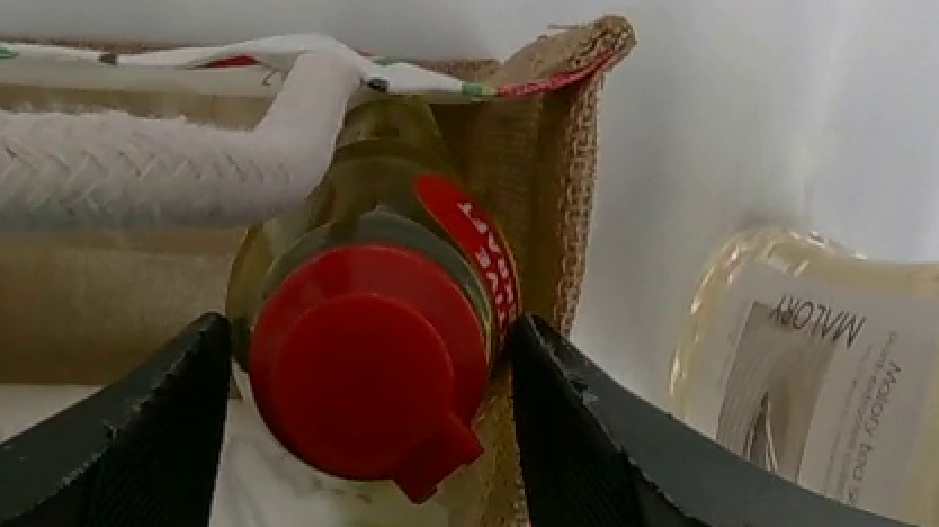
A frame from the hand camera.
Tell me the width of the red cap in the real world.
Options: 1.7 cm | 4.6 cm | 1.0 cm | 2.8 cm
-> 2.8 cm
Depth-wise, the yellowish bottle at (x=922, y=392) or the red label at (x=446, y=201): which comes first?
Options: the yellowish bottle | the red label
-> the red label
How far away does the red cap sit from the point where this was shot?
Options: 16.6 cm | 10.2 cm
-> 10.2 cm
